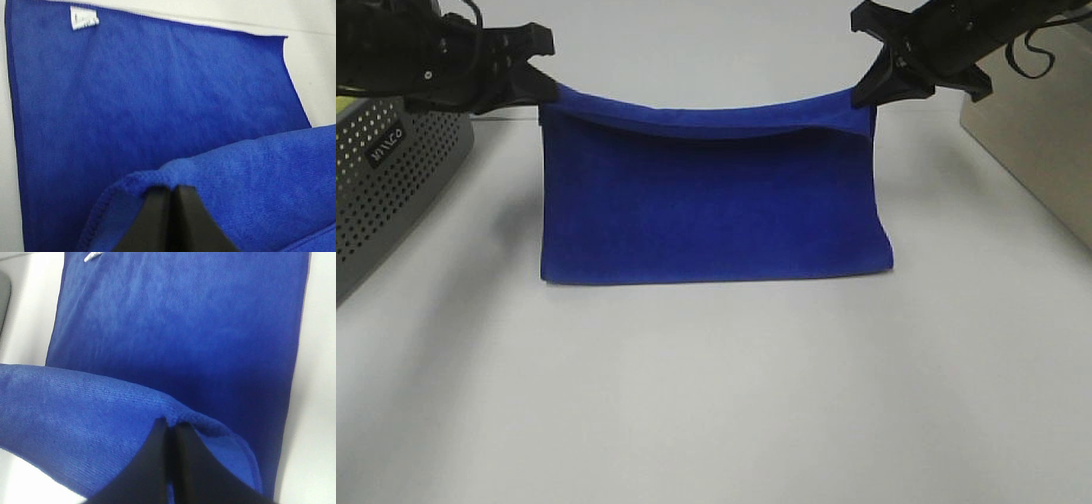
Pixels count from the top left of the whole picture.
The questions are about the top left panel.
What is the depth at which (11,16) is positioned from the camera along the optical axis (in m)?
0.306

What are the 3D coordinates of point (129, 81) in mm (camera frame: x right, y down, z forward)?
(-36, -42, 338)

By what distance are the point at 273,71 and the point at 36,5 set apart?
0.930 ft

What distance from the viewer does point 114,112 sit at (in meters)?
0.317

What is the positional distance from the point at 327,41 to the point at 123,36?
1.161ft

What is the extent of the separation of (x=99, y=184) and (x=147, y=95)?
0.099 meters

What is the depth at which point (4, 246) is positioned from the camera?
0.240m

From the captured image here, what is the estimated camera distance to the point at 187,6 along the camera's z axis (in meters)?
0.430

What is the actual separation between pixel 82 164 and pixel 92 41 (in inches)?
4.73

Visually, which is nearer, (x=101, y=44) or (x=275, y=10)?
(x=101, y=44)

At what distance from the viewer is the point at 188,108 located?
1.185 feet

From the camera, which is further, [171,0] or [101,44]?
[171,0]

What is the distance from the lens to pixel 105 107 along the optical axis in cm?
31.5

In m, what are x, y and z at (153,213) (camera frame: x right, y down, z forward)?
(-0.004, 0.023, 0.097)

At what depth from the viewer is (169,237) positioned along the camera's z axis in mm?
104

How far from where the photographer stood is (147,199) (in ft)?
0.346
